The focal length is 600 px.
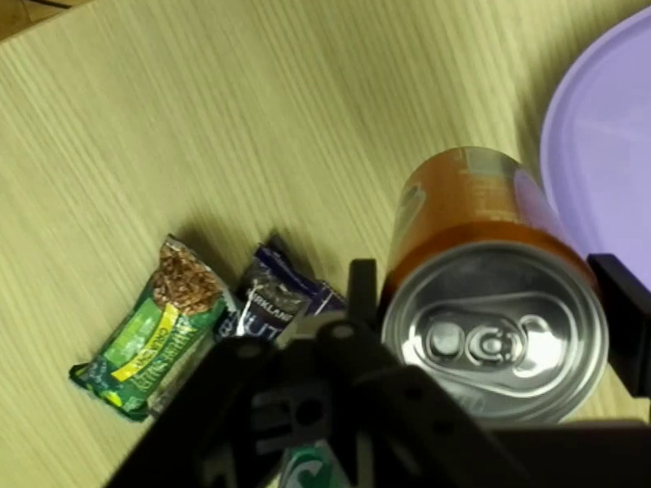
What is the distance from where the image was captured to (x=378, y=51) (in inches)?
11.40

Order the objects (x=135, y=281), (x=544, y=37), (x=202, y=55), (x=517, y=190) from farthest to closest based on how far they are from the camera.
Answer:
(x=135, y=281)
(x=202, y=55)
(x=544, y=37)
(x=517, y=190)

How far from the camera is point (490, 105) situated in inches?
11.44

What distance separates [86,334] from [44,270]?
0.047 m

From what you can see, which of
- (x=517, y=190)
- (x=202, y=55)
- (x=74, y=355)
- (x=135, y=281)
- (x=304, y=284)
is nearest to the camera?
(x=517, y=190)

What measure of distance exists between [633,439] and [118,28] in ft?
0.973

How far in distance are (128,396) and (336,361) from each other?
28.4 centimetres

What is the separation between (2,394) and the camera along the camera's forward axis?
41.9cm

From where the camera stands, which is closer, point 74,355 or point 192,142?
point 192,142

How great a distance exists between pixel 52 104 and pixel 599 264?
28.9 cm

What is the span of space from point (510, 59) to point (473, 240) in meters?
0.172

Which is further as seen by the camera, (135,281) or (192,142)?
(135,281)

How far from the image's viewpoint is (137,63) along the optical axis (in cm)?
31.2

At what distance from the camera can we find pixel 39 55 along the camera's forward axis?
0.318 metres

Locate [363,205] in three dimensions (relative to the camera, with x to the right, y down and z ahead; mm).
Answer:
(21, -21, 322)

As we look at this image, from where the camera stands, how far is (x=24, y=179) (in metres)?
0.349

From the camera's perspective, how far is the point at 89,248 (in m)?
0.362

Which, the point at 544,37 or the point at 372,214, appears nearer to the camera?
the point at 544,37

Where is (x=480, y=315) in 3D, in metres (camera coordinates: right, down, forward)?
(0.038, 0.017, 0.144)

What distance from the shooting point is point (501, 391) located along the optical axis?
0.146 m

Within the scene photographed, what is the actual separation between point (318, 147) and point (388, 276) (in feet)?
0.563

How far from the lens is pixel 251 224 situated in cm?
33.9

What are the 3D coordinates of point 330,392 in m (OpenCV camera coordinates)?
(0.001, 0.029, 0.118)
